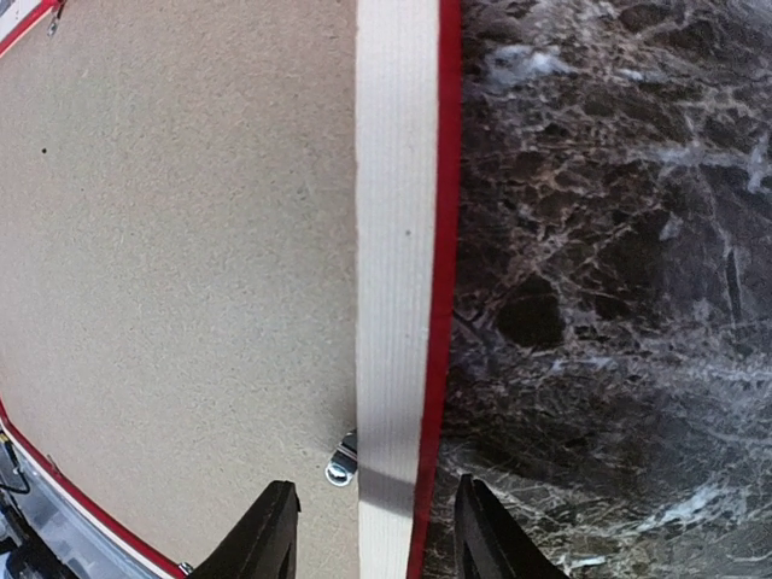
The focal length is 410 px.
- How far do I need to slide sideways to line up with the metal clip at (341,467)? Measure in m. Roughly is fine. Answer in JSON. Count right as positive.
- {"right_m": -0.01}
